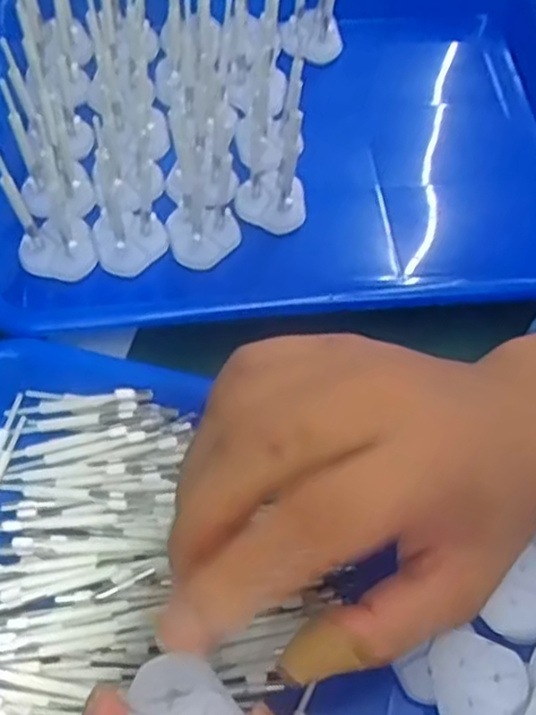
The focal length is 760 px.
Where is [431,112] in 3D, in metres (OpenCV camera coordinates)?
(0.098, -0.146, 0.463)

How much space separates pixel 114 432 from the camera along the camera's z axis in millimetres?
322

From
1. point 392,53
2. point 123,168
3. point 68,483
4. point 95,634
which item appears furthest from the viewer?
point 392,53

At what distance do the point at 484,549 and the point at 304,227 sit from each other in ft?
0.731

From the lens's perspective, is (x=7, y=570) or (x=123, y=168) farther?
(x=123, y=168)

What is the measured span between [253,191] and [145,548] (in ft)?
0.637

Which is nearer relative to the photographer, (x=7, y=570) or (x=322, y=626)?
(x=322, y=626)

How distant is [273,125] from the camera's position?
1.428ft

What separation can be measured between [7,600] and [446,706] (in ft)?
0.570

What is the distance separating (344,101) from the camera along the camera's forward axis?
464mm

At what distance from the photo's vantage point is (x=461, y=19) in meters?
0.504

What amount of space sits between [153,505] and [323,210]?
7.63 inches

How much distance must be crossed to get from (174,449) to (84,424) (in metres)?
0.044

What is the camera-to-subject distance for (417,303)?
364 mm

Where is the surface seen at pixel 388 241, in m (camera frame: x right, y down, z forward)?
(0.065, -0.062, 0.414)

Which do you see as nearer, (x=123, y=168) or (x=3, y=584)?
(x=3, y=584)

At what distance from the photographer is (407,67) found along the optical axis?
1.605ft

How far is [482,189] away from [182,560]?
0.303m

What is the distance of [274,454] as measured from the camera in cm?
20.7

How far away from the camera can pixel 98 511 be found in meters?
0.313

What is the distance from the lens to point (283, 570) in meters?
0.190

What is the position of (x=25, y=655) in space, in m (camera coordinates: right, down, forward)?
(-0.092, 0.113, 0.282)

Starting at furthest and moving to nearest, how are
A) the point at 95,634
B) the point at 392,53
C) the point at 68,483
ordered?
the point at 392,53 → the point at 68,483 → the point at 95,634
